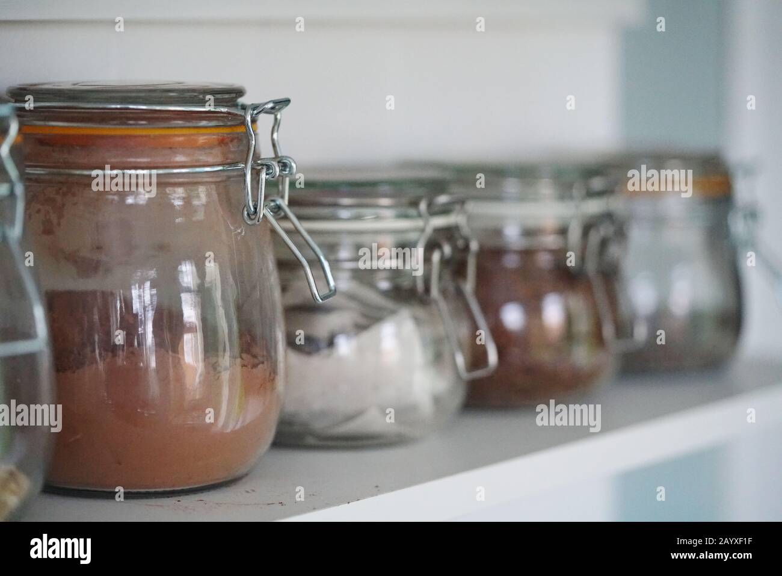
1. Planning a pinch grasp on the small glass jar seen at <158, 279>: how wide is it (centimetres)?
roughly 10.7 cm
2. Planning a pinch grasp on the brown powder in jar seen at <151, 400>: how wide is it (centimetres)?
roughly 9.2 cm
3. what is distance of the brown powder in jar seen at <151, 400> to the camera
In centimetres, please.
roughly 62.4 cm
